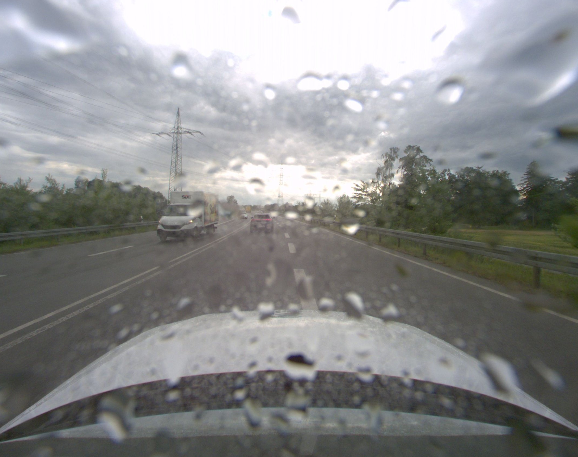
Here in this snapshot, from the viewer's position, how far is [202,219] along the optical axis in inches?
638

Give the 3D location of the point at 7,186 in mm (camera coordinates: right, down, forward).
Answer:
(-18435, -2703, 16246)

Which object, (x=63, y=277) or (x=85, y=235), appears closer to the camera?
(x=63, y=277)

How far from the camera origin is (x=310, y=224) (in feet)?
98.8

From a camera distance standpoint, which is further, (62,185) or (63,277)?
(62,185)

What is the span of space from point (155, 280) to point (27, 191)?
18871 millimetres

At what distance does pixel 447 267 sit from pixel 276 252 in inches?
218

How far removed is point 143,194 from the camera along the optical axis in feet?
101

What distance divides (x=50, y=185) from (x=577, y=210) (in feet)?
105

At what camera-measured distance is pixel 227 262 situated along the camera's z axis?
315 inches

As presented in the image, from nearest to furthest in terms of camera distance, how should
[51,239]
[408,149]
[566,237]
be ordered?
[566,237] → [51,239] → [408,149]

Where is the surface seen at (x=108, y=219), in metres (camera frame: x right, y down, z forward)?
(-16.29, -0.80, 23.09)

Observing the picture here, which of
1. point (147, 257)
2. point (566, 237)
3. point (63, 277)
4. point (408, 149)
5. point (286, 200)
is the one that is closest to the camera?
point (63, 277)

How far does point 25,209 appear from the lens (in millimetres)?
15002

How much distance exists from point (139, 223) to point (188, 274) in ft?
61.5

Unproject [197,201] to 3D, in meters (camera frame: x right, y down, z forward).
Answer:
(-6.15, -1.78, 17.40)

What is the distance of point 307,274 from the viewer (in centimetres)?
647

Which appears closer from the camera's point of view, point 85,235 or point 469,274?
point 469,274

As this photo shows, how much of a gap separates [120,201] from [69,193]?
6709 millimetres

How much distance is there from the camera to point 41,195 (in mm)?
18426

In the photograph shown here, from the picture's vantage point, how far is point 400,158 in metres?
54.7

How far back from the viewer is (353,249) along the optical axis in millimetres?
10636

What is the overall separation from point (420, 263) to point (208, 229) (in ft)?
51.4
